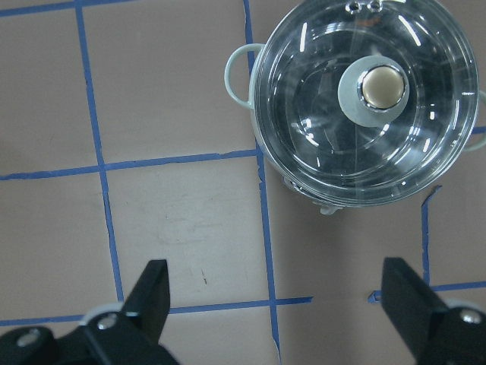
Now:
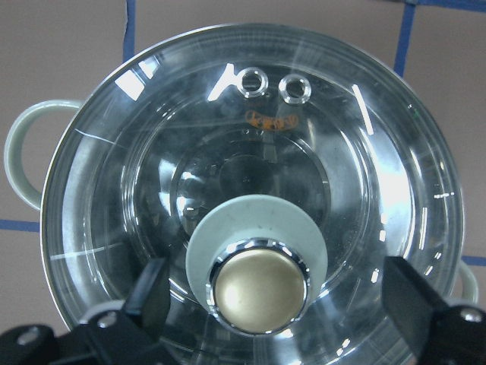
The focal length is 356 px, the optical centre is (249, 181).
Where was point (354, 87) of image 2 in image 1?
[400, 3]
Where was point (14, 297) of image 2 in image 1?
[194, 211]
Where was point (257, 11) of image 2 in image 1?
out of view
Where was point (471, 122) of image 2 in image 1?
[473, 32]
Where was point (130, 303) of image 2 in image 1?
on the gripper
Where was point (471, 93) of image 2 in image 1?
[468, 13]
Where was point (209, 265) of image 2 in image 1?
[354, 87]
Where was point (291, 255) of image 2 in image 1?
[393, 68]
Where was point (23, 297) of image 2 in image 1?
[199, 210]
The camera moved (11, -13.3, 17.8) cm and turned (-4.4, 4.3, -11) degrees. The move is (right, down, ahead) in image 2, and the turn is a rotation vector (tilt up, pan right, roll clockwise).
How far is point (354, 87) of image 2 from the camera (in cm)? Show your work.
Match in image 1: (400, 3)
Lens distortion: small
Corrected for the turn = (400, 3) rotated by (4.4, -4.3, 11) degrees = (408, 4)
Disparity in y = 4 - 87 = -83 px
Pixels from centre = 4 - 181 = -177 px
Depth = (focal length × move down - pixels from centre × move ahead) / disparity = (356 × (-13.3) - (-177) × 17.8) / (-83) = (-4734.8 - (-3150.6)) / (-83) = -1584.2 / (-83) = 19.1 cm
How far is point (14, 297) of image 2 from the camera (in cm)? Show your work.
Match in image 1: (194, 211)
Lens distortion: small
Corrected for the turn = (194, 211) rotated by (4.4, -4.3, 11) degrees = (164, 170)
Disparity in x = 164 - 14 = 150 px
Pixels from centre = 164 - 249 = -85 px
Depth = (focal length × move right - pixels from centre × move ahead) / disparity = (356 × 11 - (-85) × 17.8) / 150 = (3916 - (-1513)) / 150 = 5429 / 150 = 36.2 cm
